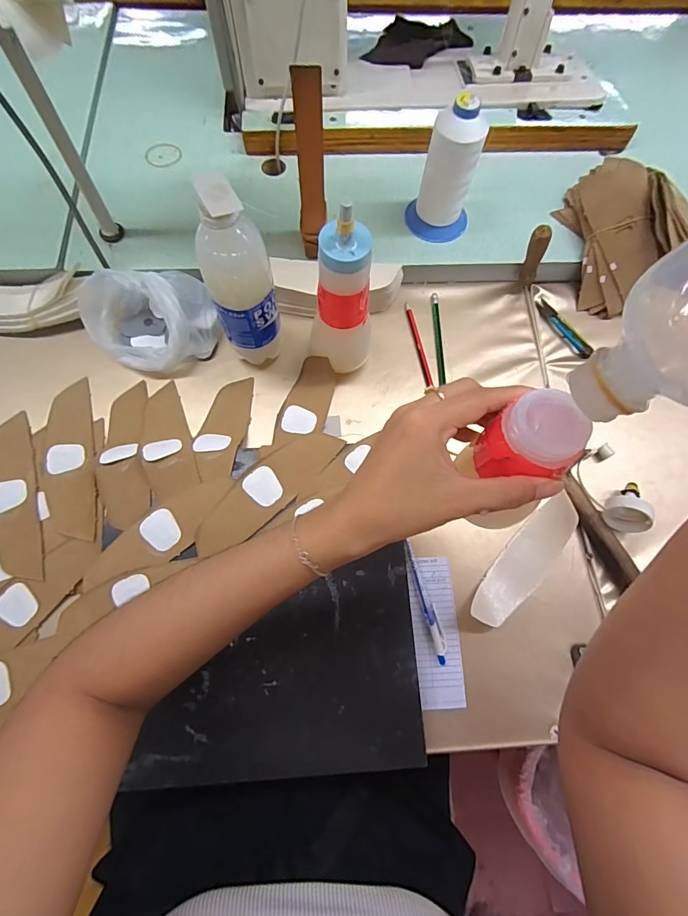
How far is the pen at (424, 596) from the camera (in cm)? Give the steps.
Opposite edges: (406, 541), (445, 663)
Physical size across the view ≈ 13.1 cm
Size in pixels = √((445 - 406)² + (663 - 541)²) = 128 px
Focal length ≈ 410 px
Depth = focal length · physical size / size in pixels = 410 · 13.1 / 128 = 42.0 cm
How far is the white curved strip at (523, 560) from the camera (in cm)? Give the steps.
Opposite edges: (569, 499), (478, 622)
Physical size across the view ≈ 16.0 cm
Size in pixels = √((569 - 478)² + (622 - 499)²) = 153 px
Depth = focal length · physical size / size in pixels = 410 · 16.0 / 153 = 42.9 cm
